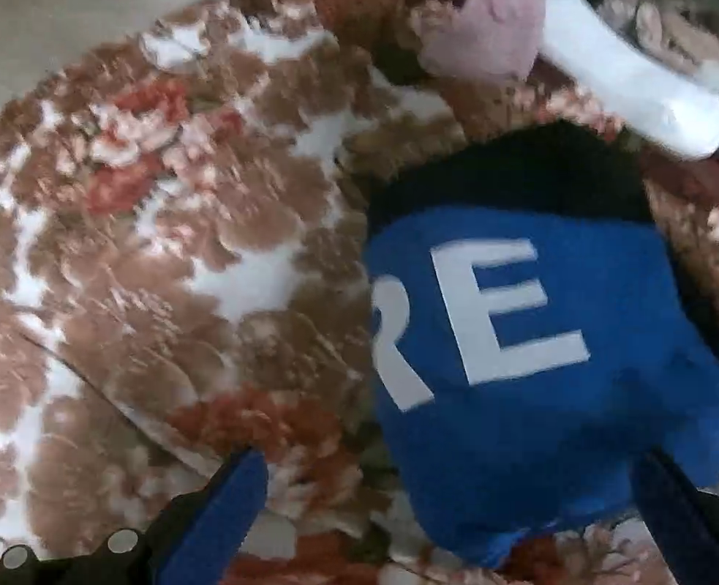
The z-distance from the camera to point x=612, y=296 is 27 centimeters.
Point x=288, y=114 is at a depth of 59 centimeters.
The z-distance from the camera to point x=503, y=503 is 21 centimeters.
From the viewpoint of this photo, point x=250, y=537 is 30 centimeters away.
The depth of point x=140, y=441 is 34 centimeters.
